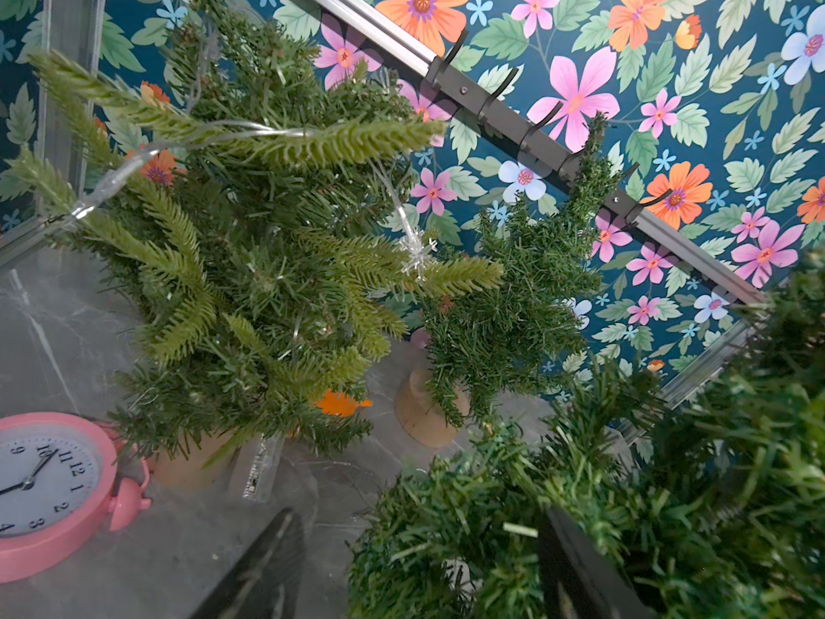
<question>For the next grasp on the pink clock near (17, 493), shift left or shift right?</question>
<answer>Left.</answer>
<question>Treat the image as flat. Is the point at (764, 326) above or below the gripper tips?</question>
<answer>Above.</answer>
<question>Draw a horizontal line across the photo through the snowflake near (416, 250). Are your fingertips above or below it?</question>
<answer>Below.</answer>
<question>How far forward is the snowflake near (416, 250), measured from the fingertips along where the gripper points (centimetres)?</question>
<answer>About 14.8 cm.</answer>
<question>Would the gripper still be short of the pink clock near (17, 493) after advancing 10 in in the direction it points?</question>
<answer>No.</answer>
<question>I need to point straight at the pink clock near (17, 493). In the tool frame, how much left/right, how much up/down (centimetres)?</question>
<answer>Left 29.8 cm, down 15.2 cm.</answer>
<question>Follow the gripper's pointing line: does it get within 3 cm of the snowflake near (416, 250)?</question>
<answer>Yes.</answer>
